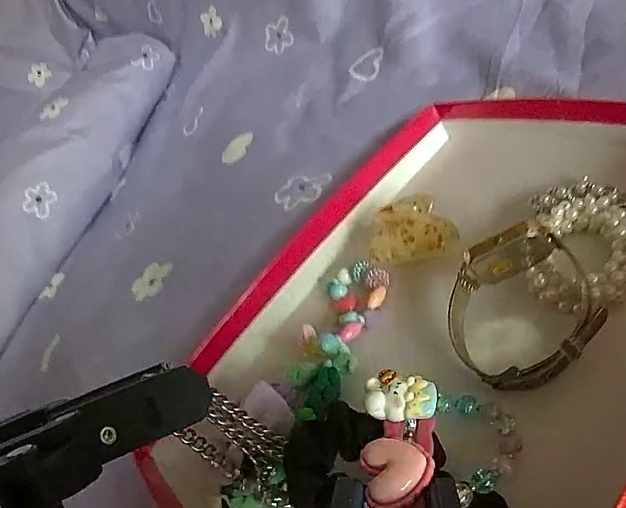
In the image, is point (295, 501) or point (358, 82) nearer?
point (295, 501)

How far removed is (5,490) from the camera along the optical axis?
8.0cm

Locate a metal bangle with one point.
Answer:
(527,317)

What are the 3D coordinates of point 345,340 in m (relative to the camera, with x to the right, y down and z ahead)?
(0.015, 0.040, 0.226)

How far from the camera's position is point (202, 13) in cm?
58.0

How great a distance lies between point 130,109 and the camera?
24.52 inches

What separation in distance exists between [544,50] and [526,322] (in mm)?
238

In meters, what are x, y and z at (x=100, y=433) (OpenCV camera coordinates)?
(-0.061, 0.046, 0.121)

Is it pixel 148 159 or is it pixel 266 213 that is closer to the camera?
pixel 266 213

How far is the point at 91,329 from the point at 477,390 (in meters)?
0.342

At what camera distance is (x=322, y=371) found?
21.0cm

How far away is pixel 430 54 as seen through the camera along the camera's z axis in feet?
1.234

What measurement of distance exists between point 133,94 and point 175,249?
341mm

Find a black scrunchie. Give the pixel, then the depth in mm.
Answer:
[317,448], 165 mm

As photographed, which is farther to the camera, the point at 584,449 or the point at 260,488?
the point at 260,488

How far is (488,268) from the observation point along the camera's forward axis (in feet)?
0.618

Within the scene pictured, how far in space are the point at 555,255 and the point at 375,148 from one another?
187 mm

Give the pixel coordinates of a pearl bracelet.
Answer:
[590, 250]

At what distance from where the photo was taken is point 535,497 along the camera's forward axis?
127 mm

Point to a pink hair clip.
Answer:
(396,497)

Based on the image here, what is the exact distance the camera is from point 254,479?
182 mm
